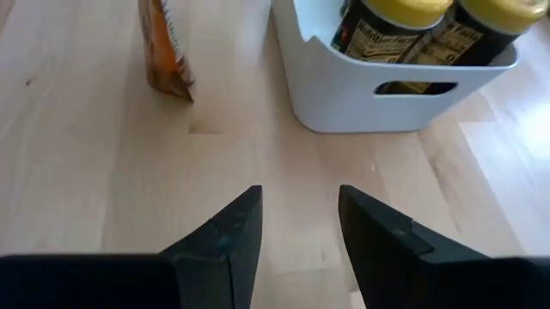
In order to align with the small packet at (170,80), should the arm translate left or right?
left

Estimate the gripper-frame move that brings the fingertips to the white tray at (333,81). Answer in centimetres. Number only. Use signs: + is right and down and forward.
(2.3, -3.8, 7.3)

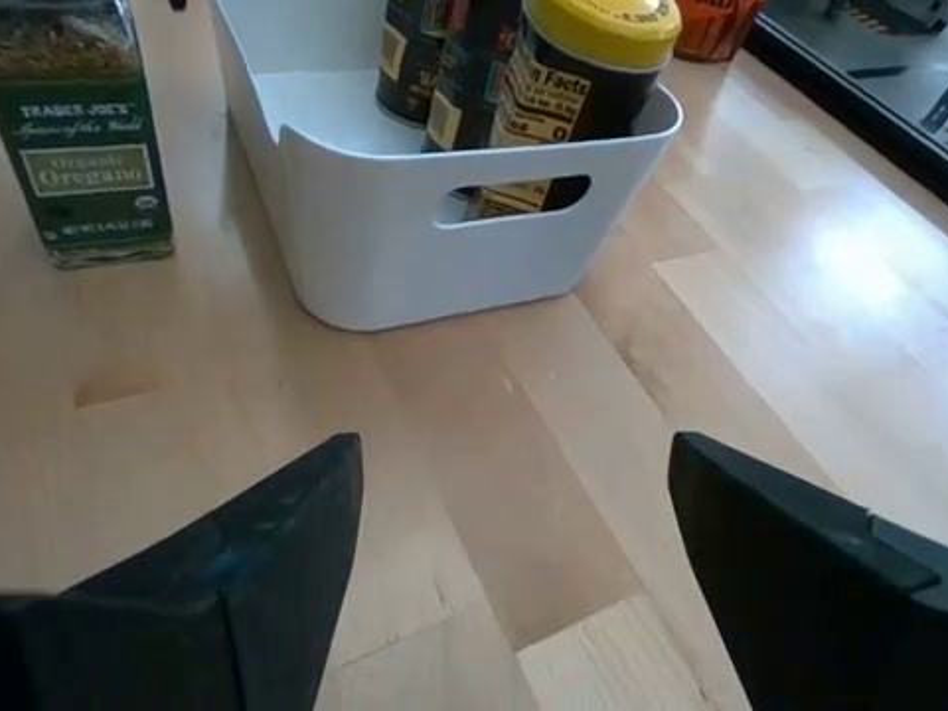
In order to align with the green-lidded jar at (54,48), should the arm translate left or right?
left

Estimate the gripper-frame move that brings the fingertips to the white tray at (395,265). Answer in centimetres. Number only. Count right and down and forward as positive.
(-3.4, -1.0, 10.6)

